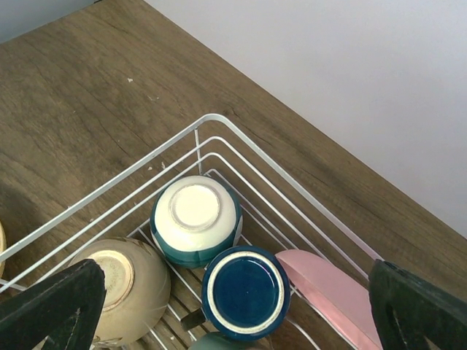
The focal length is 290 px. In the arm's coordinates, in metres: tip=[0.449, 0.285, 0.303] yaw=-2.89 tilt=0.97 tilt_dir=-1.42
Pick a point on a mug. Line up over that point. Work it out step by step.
Mug: at (245, 291)
Where the gripper would land: (207, 314)
Gap right in the picture ≈ 0.034 m
Gap up in the picture ≈ 0.019 m
Picture right, in the arm's axes = (cos(yaw), sin(yaw)) = (cos(-2.89), sin(-2.89)) = (-0.969, -0.249)
Picture up, in the arm's axes = (-sin(yaw), cos(yaw)) = (0.249, -0.969)
Move = gap right × picture right + gap up × picture up = 0.034 × (-0.969, -0.249) + 0.019 × (0.249, -0.969) = (-0.028, -0.027) m
New position = tip + move = (0.449, 0.285) + (-0.028, -0.027) = (0.421, 0.258) m
Length of the move = √((-0.028)² + (-0.027)²) = 0.039 m
Already lined up (within 0.02 m)? 0.039 ≥ 0.02, so no
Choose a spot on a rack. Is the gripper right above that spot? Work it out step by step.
Rack: at (226, 157)
Where the gripper would land: (207, 314)
Gap right in the picture ≈ 0.024 m
Gap up in the picture ≈ 0.228 m
Picture right, in the arm's axes = (cos(yaw), sin(yaw)) = (cos(-2.89), sin(-2.89)) = (-0.969, -0.249)
Picture up, in the arm's axes = (-sin(yaw), cos(yaw)) = (0.249, -0.969)
Move = gap right × picture right + gap up × picture up = 0.024 × (-0.969, -0.249) + 0.228 × (0.249, -0.969) = (0.034, -0.227) m
New position = tip + move = (0.449, 0.285) + (0.034, -0.227) = (0.483, 0.058) m
Length of the move = √(0.034² + (-0.227)²) = 0.230 m
Lined up (within 0.02 m)? 0.230 ≥ 0.02, so no
